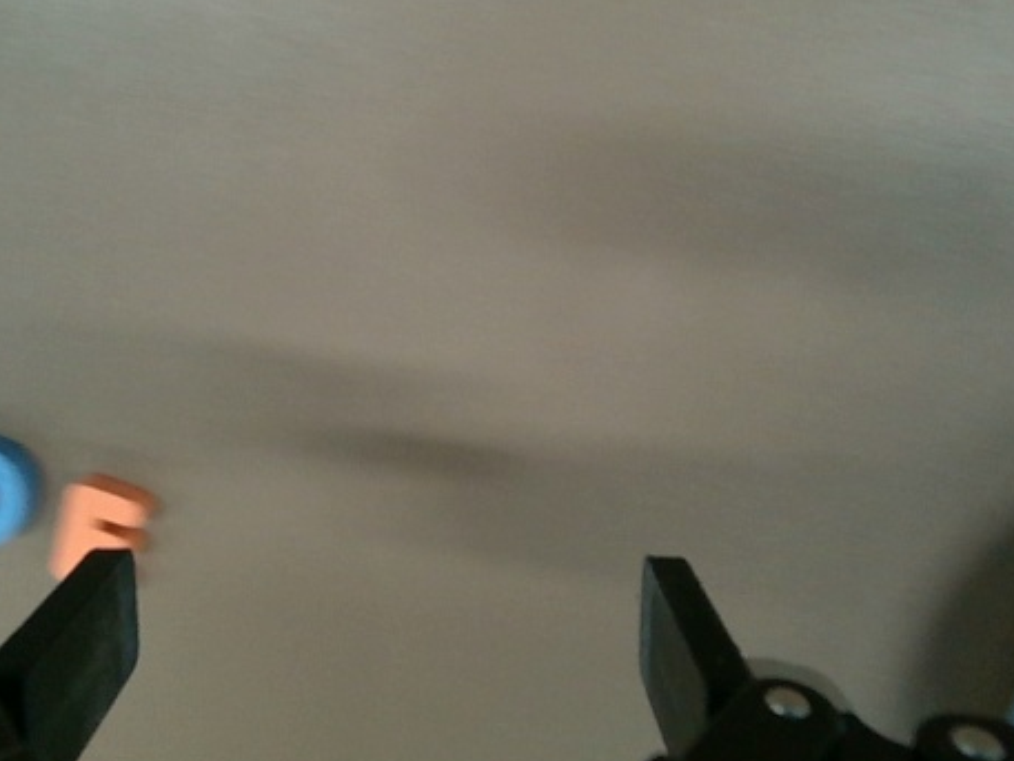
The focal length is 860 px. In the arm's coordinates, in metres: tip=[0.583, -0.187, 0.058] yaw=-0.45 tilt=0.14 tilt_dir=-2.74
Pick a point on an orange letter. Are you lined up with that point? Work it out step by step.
Orange letter: at (105, 511)
Spot straight below the gripper: (427, 459)
Offset right in the picture ≈ -0.090 m
Offset up in the picture ≈ -0.017 m
Picture right, in the arm's axes = (cos(yaw), sin(yaw)) = (cos(-0.45), sin(-0.45)) = (0.900, -0.435)
Picture up, in the arm's axes = (-sin(yaw), cos(yaw)) = (0.435, 0.900)
Move = offset right * picture right + offset up * picture up = -0.090 * (0.900, -0.435) + (-0.017) * (0.435, 0.900) = (-0.088, 0.024) m
Goal = tip + move = (0.583, -0.187) + (-0.088, 0.024) = (0.495, -0.163) m
Distance to move = sqrt((-0.088)^2 + 0.024^2) = 0.091 m
Lined up (within 0.02 m)? 0.091 >= 0.02, so no
